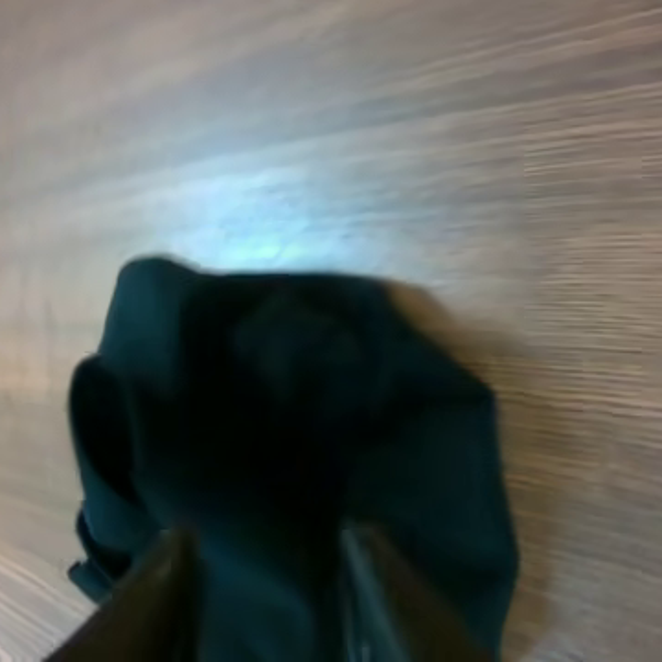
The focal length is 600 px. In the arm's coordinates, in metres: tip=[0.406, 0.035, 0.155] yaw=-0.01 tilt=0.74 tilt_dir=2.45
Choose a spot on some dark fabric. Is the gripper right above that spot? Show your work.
Dark fabric: pixel (278, 416)
Where the gripper would land: (534, 426)
Offset right in the picture ≈ -0.099 m
Offset up in the picture ≈ -0.001 m
Picture right, in the arm's axes = (cos(yaw), sin(yaw)) = (cos(-0.01), sin(-0.01)) = (1.000, -0.010)
Picture up, in the arm's axes = (-sin(yaw), cos(yaw)) = (0.010, 1.000)
Move = offset right * picture right + offset up * picture up = -0.099 * (1.000, -0.010) + (-0.001) * (0.010, 1.000) = (-0.099, 0.000) m
New position = tip + move = (0.406, 0.035) + (-0.099, 0.000) = (0.307, 0.035) m
Distance to move = sqrt((-0.099)^2 + 0.000^2) = 0.099 m
Lined up (within 0.02 m)? 0.099 >= 0.02, so no
